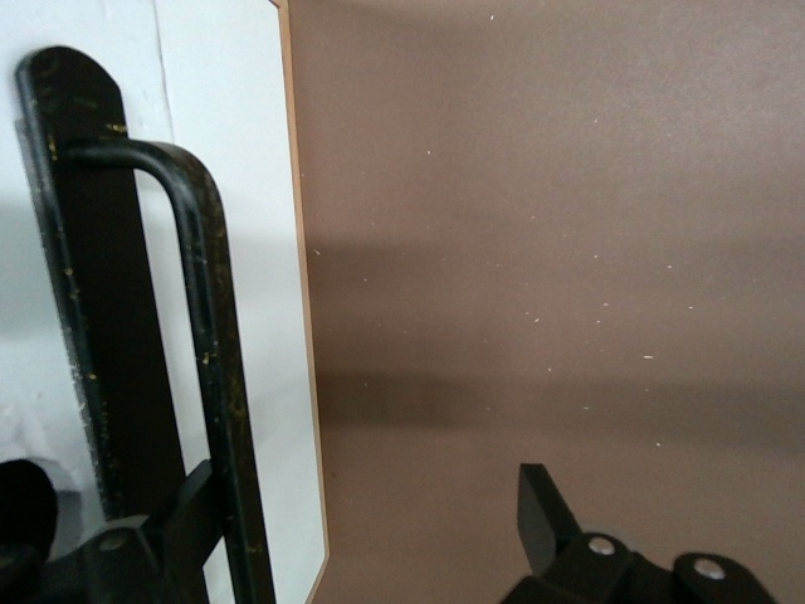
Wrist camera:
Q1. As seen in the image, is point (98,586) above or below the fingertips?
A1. below

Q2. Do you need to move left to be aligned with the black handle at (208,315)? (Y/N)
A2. Y

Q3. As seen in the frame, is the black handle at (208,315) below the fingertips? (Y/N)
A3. N

